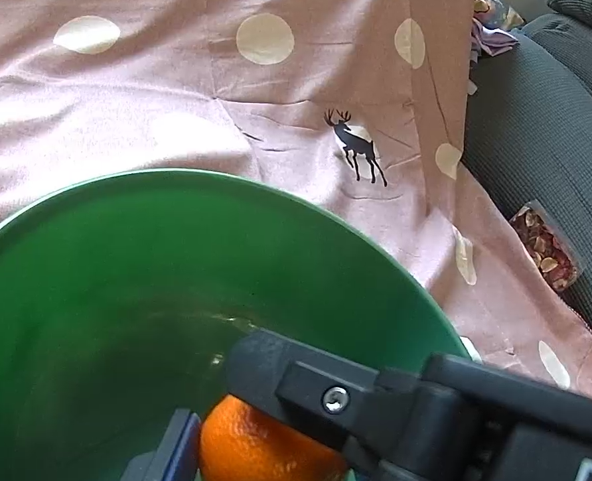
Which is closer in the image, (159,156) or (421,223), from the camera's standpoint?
(159,156)

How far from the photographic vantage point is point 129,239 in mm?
161

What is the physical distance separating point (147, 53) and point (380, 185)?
0.287 metres

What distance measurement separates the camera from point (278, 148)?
38.4cm

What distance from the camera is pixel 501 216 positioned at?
1.681 feet

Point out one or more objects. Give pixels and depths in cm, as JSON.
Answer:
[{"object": "grey chair", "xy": [579, 151], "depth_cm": 53.1}, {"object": "single orange", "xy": [267, 470], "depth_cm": 8.6}, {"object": "pink cloth", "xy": [81, 105], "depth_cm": 29.5}]

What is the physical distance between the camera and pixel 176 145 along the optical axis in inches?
12.05

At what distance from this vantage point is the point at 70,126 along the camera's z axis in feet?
0.893

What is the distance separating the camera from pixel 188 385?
0.175m

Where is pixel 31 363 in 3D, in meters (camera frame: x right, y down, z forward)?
(-0.108, 0.045, 0.135)

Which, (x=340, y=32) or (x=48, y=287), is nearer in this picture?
(x=48, y=287)

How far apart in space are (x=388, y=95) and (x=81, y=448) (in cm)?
47.7

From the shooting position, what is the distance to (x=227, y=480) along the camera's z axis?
0.288 feet

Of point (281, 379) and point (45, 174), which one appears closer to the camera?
point (281, 379)

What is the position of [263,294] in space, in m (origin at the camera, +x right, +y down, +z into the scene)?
(-0.016, 0.027, 0.200)

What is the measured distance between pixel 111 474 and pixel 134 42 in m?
0.395

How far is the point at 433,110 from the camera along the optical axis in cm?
52.2

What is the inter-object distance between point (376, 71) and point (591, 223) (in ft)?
1.223
